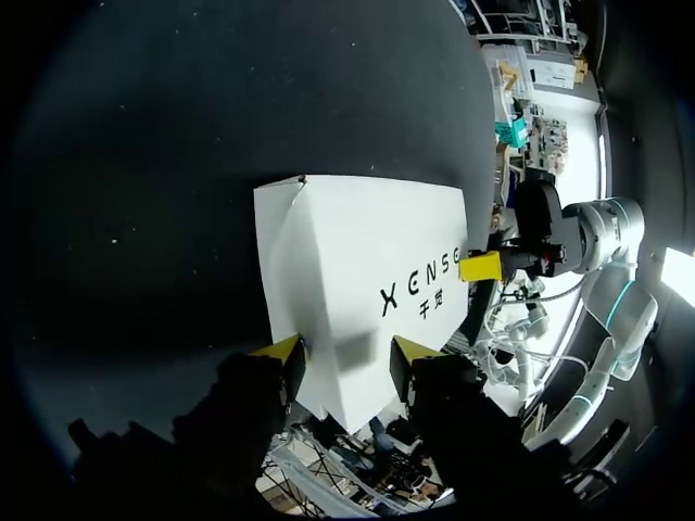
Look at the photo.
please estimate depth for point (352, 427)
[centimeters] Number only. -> 10.3
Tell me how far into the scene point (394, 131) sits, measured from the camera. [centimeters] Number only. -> 17.4
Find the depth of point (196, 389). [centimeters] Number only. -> 9.7
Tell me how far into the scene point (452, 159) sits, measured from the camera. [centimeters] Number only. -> 27.5
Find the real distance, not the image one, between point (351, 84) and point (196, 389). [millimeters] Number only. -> 224
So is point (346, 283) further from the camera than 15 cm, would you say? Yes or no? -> No
